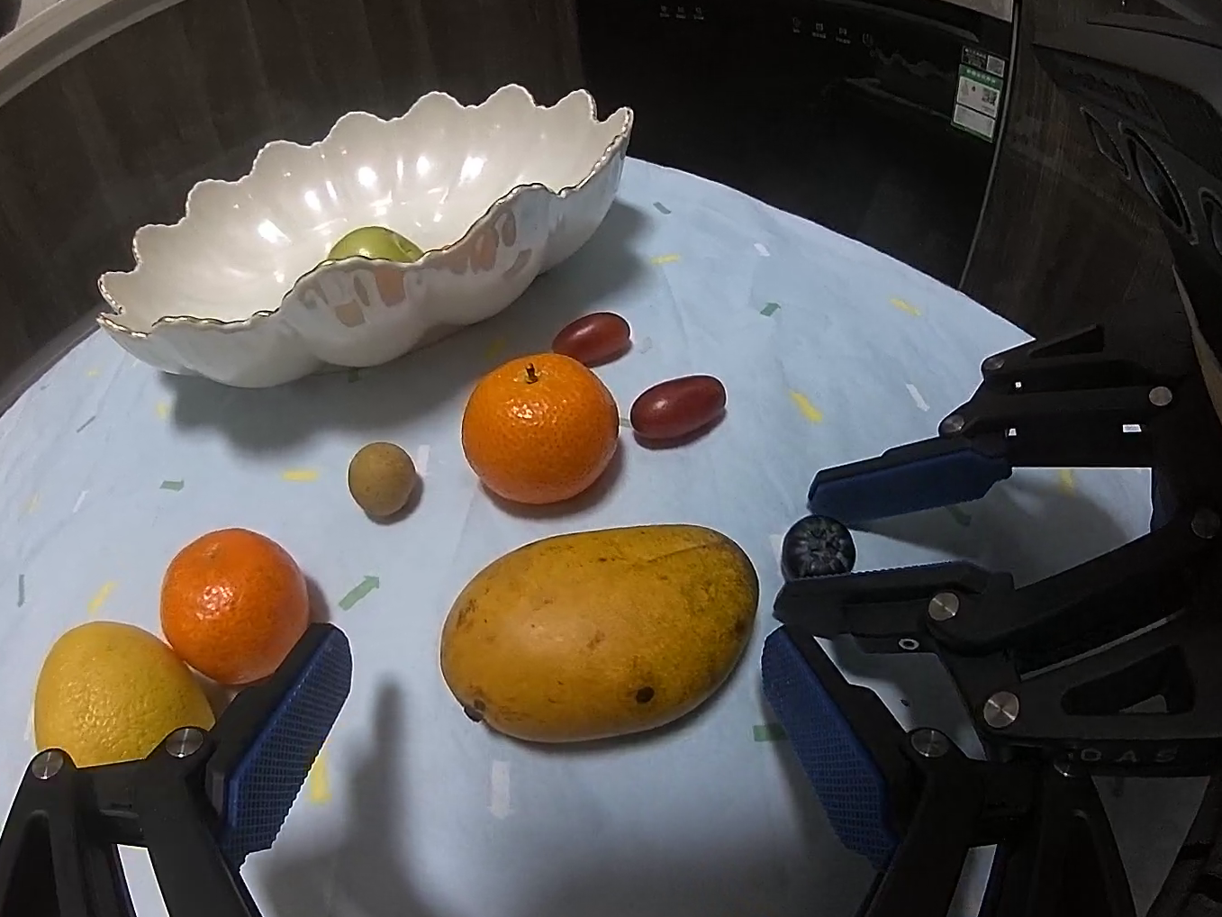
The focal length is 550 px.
Input: Who's closer to the camera, the lemon at <114, 691> or the green fruit at <370, 240>? Format: JSON
Output: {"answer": "lemon"}
Input: Estimate the camera's range to the tangerine at <540, 422>. (in millimeters) Format: JSON
Output: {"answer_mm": 149}
Input: How wide is the tangerine at <540, 422>, so I know how far to open the claw? (in millimeters) Format: JSON
Output: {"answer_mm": 44}
Input: Could you tell me how far apart the tangerine at <540, 422> and the lemon at <114, 691> really are? (in millimeters) Format: JSON
Output: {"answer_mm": 130}
